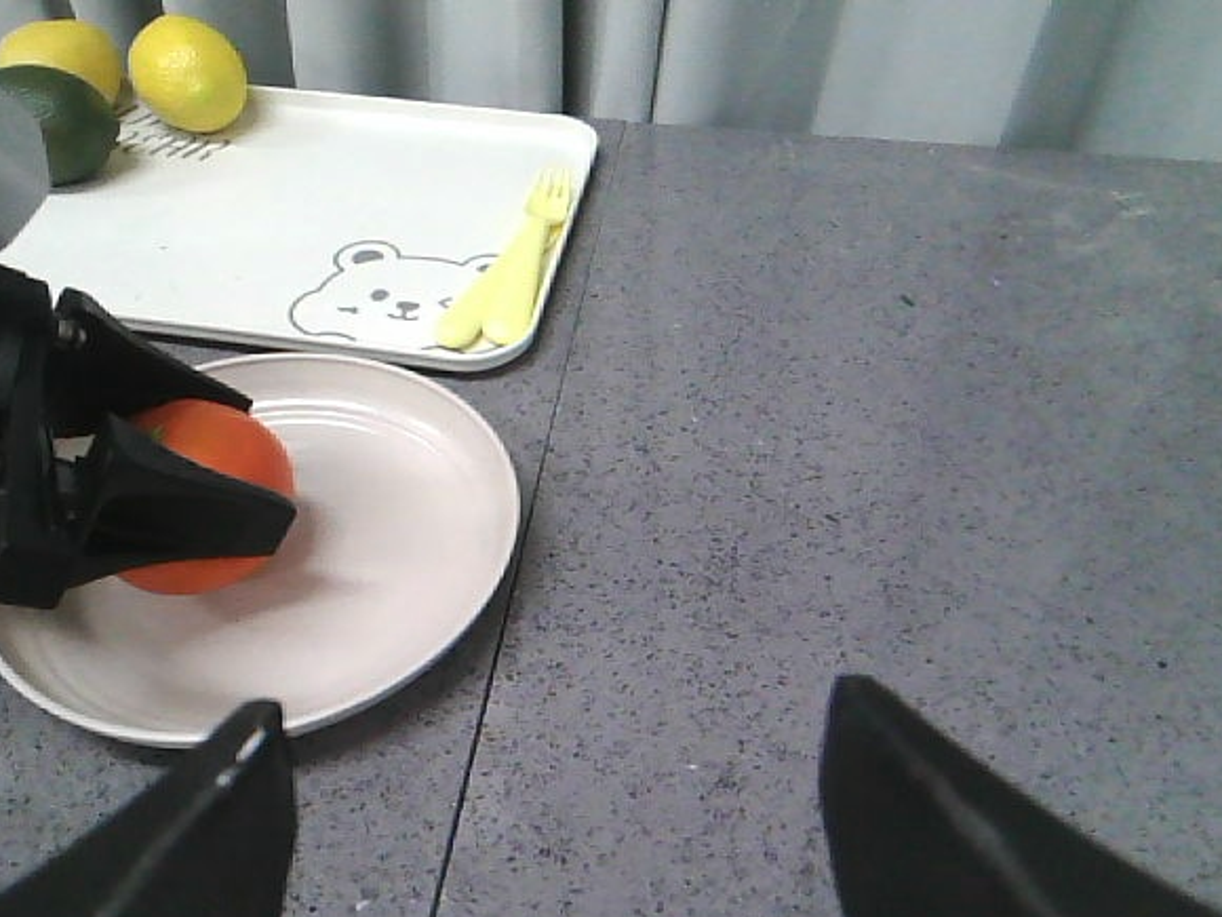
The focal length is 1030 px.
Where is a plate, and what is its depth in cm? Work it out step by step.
Pixel: (395, 553)
Opposite edges: (79, 724), (452, 395)
Apparent size = sqrt((452 - 79)^2 + (724 - 395)^2) = 497 px
Physical size: about 19.1 cm
Distance = focal length * physical size / apparent size = 1030 * 19.1 / 497 = 39.6 cm
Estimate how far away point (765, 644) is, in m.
0.378
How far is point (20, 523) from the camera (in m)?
0.271
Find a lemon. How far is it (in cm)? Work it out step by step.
Pixel: (188, 74)
Opposite edges: (152, 110), (224, 39)
Apparent size = sqrt((224 - 152)^2 + (110 - 39)^2) = 101 px
Physical size: about 6.1 cm
Distance = focal length * physical size / apparent size = 1030 * 6.1 / 101 = 62.2 cm
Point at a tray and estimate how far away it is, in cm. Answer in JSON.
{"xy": [314, 226], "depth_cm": 58.8}
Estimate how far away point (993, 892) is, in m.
0.075
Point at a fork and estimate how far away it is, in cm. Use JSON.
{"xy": [506, 321], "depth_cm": 50.7}
